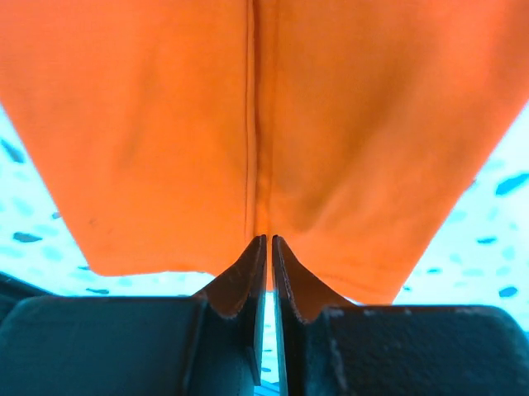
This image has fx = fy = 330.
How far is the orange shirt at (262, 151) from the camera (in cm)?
16.2
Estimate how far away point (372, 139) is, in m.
0.15
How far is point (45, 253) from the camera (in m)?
0.23
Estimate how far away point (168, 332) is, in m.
0.03
